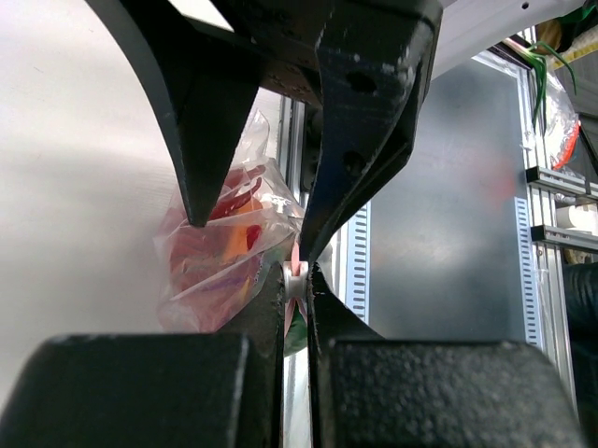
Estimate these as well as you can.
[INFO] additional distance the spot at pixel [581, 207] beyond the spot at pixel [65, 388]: 74.6 cm.
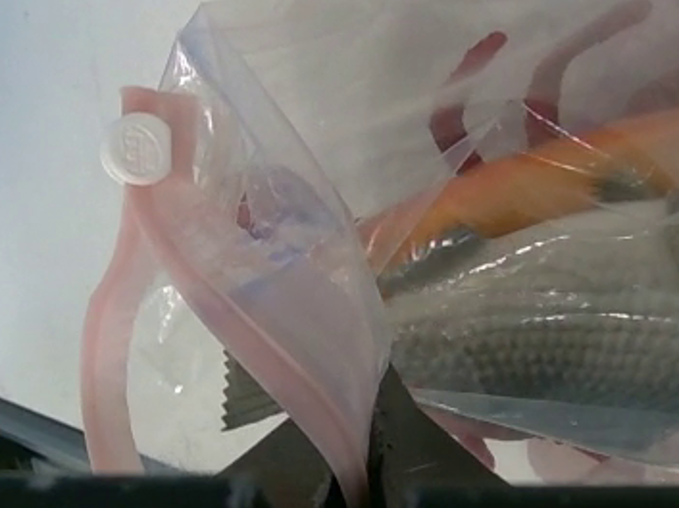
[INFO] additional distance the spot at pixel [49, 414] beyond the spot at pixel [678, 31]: 27.5 cm.
